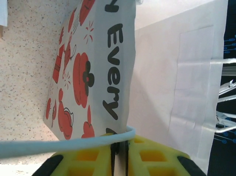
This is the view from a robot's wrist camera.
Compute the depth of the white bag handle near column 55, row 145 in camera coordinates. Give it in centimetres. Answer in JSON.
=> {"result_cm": 6.0}
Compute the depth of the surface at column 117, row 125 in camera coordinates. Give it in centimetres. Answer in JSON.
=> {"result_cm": 9.6}
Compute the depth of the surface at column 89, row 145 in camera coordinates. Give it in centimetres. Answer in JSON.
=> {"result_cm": 7.0}
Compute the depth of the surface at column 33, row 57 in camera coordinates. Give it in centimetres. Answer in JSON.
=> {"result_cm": 27.7}
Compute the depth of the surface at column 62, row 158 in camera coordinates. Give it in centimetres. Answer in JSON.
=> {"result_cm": 6.0}
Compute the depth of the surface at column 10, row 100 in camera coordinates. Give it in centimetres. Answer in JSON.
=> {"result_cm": 26.1}
